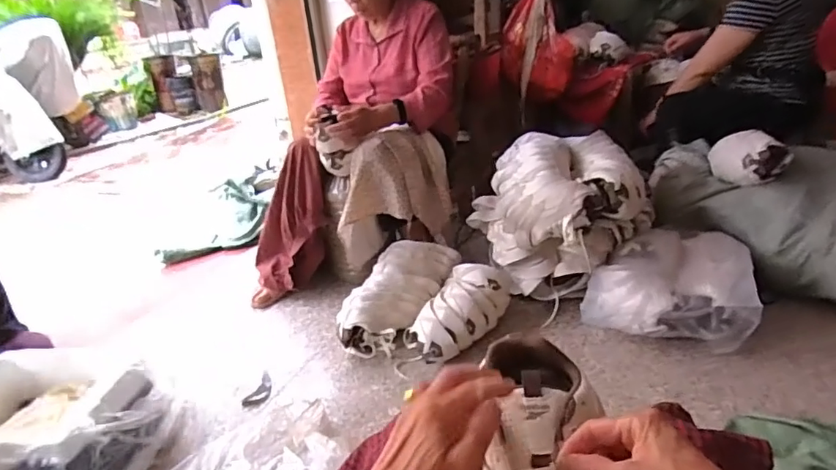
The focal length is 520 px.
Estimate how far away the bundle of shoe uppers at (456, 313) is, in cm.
129.4
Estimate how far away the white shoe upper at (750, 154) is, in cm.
137.2
